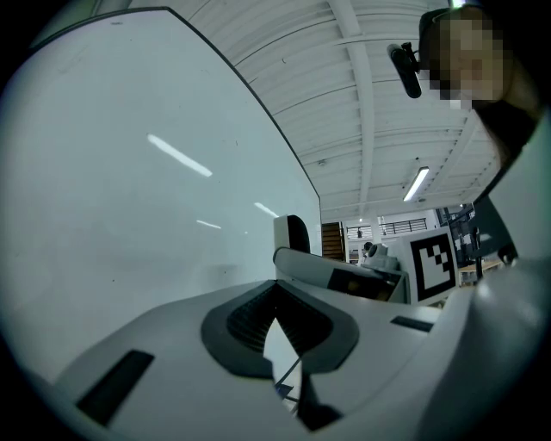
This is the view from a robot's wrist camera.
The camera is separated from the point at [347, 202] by 346 centimetres.
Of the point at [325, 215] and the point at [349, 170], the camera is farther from the point at [325, 215].
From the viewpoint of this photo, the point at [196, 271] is 15 centimetres away.
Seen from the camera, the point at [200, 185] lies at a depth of 17 centimetres.
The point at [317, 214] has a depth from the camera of 81 centimetres.
